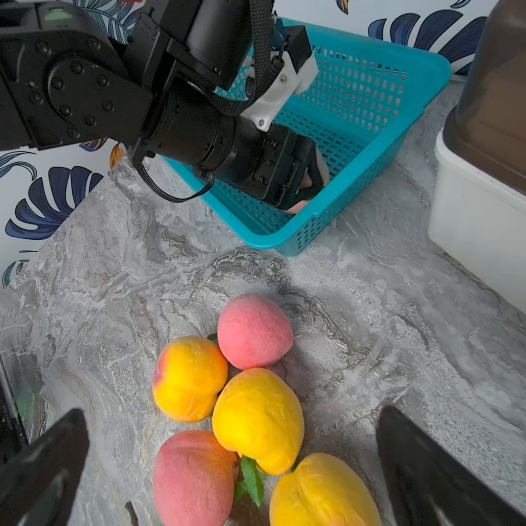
The basket seen at x=375, y=86, as compared with the green leaf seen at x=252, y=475, is found further to the right in the image.
Moving the basket seen at x=375, y=86 over to the pink peach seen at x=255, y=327 requires a horizontal shift in the frame to the left.
The way the basket seen at x=375, y=86 must go, vertically in the frame, to land at the pink peach is down.
best vertical move in the frame to get away from the green leaf: up
